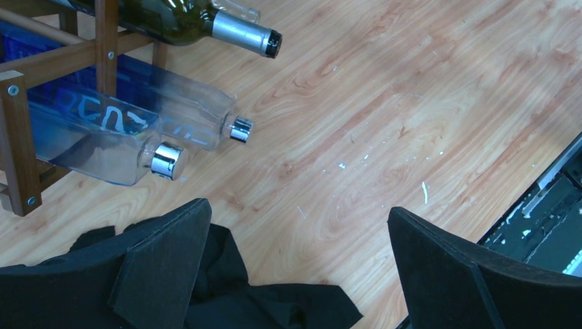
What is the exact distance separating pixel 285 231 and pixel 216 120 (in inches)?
7.26

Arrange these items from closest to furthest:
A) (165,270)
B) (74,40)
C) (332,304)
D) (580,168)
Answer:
1. (165,270)
2. (74,40)
3. (332,304)
4. (580,168)

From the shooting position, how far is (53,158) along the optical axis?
288mm

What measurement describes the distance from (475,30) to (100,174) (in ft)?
2.034

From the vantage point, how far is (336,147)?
47.4 cm

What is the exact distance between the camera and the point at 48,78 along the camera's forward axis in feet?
0.832

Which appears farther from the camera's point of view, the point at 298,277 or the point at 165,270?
the point at 298,277

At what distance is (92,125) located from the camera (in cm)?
27.3

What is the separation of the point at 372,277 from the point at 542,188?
328 millimetres

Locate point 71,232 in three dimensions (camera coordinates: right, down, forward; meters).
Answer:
(-0.292, 0.091, 0.413)

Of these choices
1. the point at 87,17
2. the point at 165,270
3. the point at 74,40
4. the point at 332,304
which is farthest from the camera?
the point at 87,17

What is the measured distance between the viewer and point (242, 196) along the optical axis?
1.462ft

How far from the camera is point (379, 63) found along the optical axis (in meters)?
0.511

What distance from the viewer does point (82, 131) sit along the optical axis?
0.889 feet

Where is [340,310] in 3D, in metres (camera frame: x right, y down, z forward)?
(0.069, 0.202, 0.421)

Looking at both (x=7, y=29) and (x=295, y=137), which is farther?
(x=295, y=137)

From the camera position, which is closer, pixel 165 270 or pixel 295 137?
pixel 165 270

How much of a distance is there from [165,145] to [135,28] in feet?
0.428

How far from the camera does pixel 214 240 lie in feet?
1.358

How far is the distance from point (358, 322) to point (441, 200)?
0.222 m

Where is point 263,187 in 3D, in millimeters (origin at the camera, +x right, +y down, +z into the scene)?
(-40, 33, 451)

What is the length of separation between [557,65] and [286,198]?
55.1 centimetres

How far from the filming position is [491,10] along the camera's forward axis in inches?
21.92
